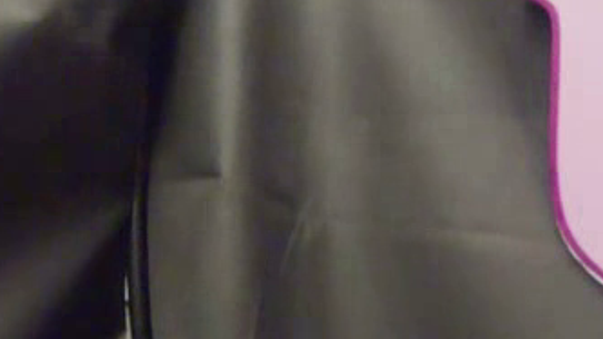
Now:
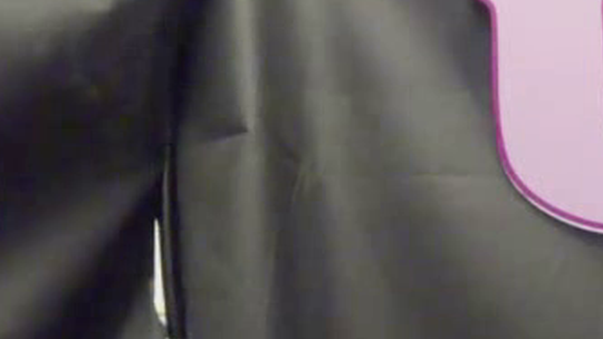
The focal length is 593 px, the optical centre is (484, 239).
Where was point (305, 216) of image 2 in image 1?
[302, 275]
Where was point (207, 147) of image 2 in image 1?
[178, 190]
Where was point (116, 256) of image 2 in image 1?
[64, 326]
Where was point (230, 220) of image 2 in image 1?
[203, 284]
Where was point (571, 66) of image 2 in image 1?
out of view
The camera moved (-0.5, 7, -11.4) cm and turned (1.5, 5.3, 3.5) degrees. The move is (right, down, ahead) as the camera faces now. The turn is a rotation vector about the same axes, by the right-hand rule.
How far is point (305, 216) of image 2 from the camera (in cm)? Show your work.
In image 1: (302, 275)
Lens distortion: too large to triangulate
Depth by eye ≈ 49.4 cm
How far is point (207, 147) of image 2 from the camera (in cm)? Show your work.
In image 1: (178, 190)
Lens distortion: too large to triangulate
Depth by eye ≈ 44.1 cm
